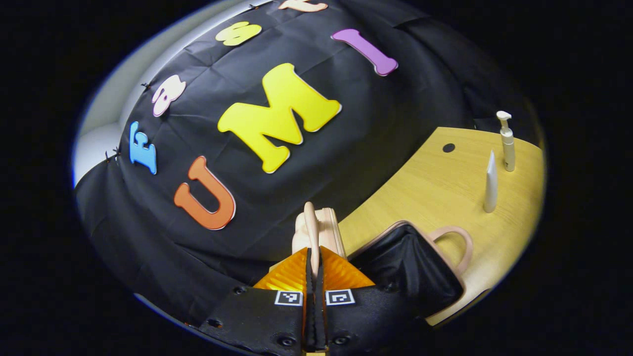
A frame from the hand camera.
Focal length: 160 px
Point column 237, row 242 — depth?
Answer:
Point column 237, row 242 has a depth from the camera of 569 mm.
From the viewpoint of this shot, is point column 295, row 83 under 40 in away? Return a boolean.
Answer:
True
